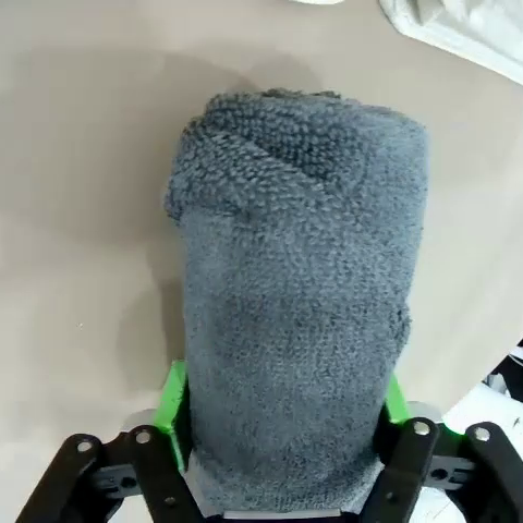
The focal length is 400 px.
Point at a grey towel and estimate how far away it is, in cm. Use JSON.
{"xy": [295, 196], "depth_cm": 8.5}
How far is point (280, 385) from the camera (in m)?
0.096
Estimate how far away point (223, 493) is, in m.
0.110
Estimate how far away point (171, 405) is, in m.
0.108
